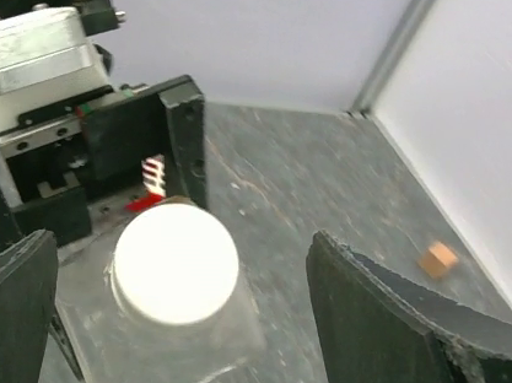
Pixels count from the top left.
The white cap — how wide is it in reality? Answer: 3.9 centimetres
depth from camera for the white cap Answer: 16.3 centimetres
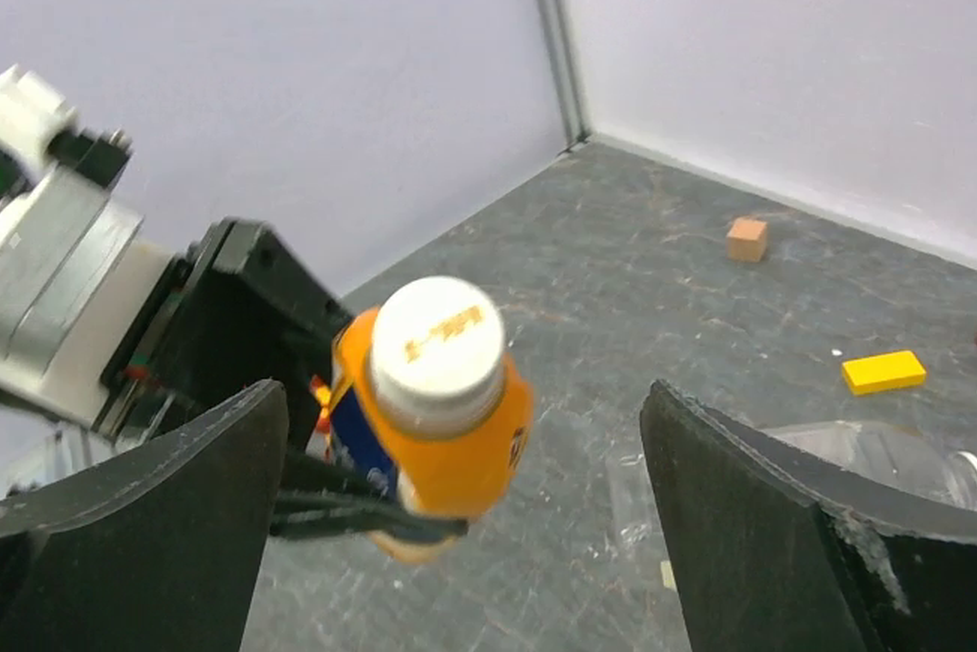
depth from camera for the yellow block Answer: 48.8 centimetres
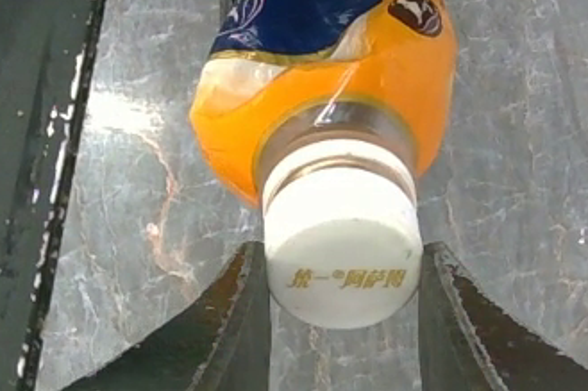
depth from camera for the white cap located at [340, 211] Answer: 13.2 centimetres
